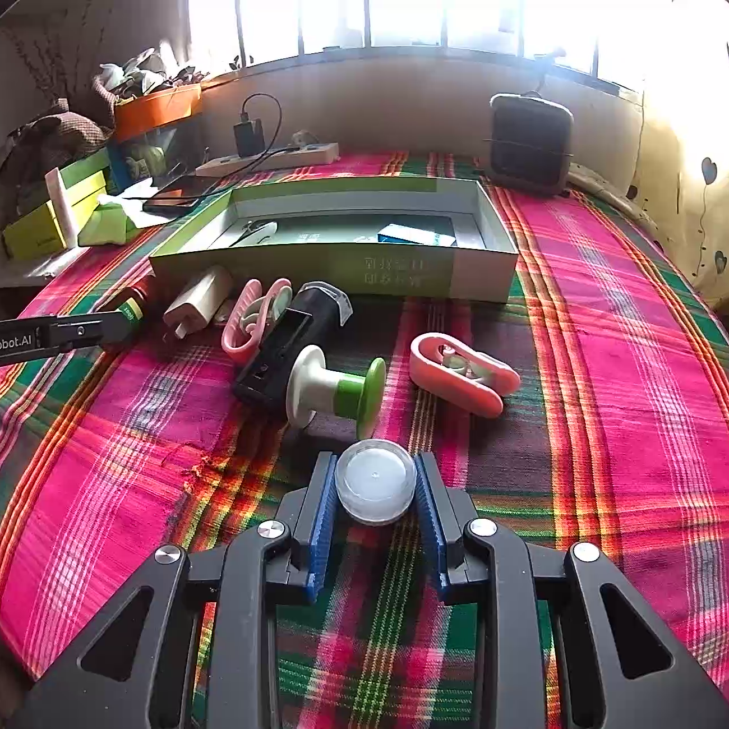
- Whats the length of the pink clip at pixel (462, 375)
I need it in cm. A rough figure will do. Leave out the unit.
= 5
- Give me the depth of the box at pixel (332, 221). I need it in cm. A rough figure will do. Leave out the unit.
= 29
